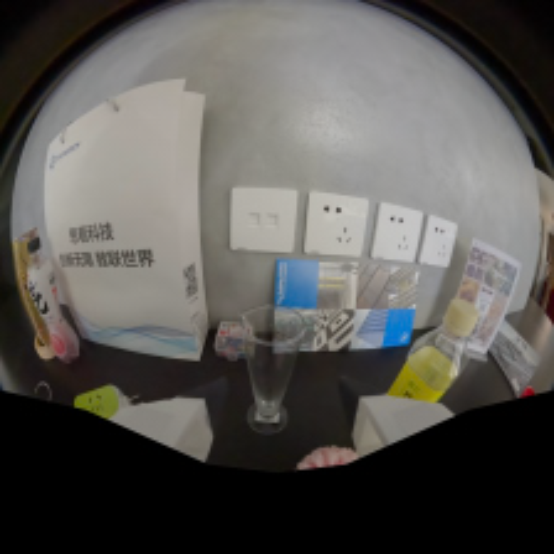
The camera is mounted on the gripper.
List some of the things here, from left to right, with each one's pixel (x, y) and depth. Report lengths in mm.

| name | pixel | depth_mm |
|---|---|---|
| white wall socket | [265, 221] | 278 |
| clear glass vase | [273, 335] | 167 |
| white wall socket | [335, 223] | 279 |
| blue brochure | [345, 305] | 312 |
| white wall socket | [396, 228] | 282 |
| yellow liquid bottle | [436, 359] | 127 |
| white wall socket | [438, 238] | 288 |

